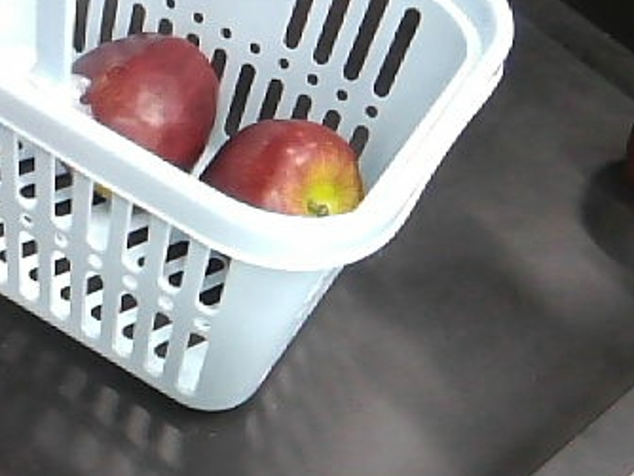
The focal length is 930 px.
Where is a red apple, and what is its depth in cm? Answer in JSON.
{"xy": [154, 88], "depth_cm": 42.9}
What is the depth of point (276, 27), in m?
0.440
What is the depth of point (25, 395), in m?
0.405
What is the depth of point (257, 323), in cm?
35.0
